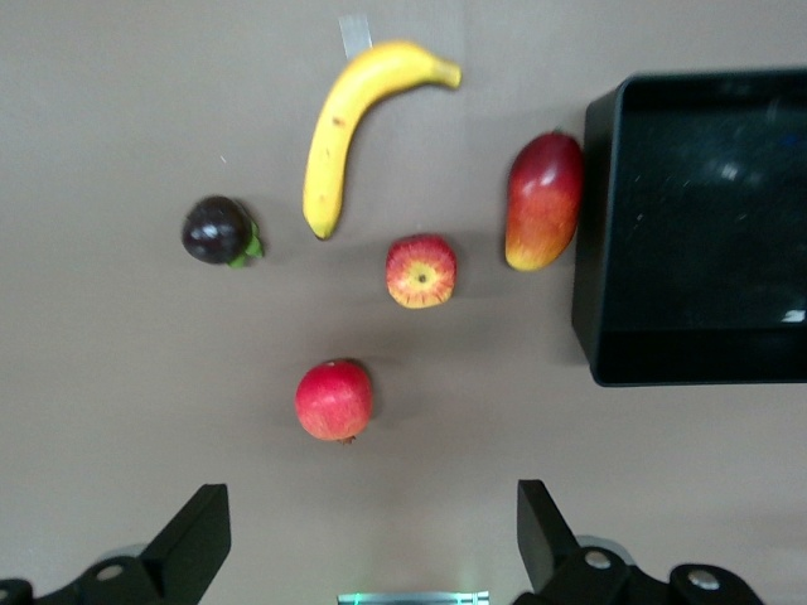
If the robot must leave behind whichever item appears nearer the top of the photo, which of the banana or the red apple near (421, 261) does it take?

the red apple

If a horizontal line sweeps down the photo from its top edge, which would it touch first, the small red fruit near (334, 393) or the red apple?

the red apple

